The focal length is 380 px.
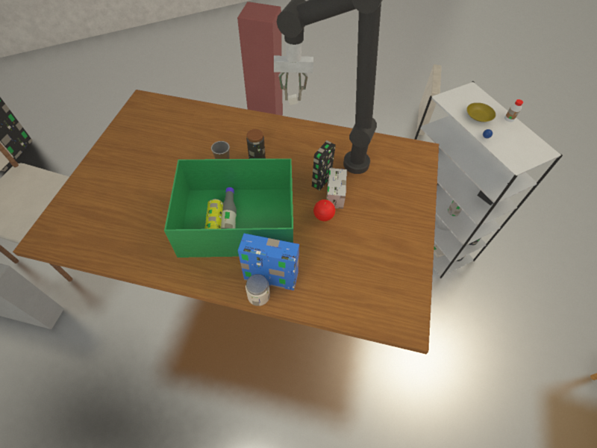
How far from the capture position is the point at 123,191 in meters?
1.488

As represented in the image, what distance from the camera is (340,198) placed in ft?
4.638

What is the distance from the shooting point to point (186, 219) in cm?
141.6

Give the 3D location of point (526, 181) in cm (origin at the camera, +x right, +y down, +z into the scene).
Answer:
(106.3, -20.0, 179.5)

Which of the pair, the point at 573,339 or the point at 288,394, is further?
the point at 573,339

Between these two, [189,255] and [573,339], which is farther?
[573,339]

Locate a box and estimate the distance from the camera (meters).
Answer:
[269,260], 1.131 meters

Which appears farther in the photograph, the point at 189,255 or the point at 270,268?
the point at 189,255

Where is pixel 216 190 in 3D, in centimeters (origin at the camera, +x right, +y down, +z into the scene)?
(-32.0, -12.9, 149.5)

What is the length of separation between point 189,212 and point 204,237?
0.249m

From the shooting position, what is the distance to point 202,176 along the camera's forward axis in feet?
4.691

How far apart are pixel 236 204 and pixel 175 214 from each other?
24.3 centimetres

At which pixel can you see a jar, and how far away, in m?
(256,144), 1.469 m

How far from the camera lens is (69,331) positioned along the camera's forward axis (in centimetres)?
210.8

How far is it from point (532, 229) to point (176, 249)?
2.331 meters

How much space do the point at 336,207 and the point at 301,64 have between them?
522mm

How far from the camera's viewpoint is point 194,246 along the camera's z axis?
127.5 cm

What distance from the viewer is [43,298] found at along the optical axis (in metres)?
2.000

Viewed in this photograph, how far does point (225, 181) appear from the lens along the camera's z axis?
1.455 meters

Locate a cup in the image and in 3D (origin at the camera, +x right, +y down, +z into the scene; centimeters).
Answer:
(221,149), at (-31.1, -29.9, 155.2)
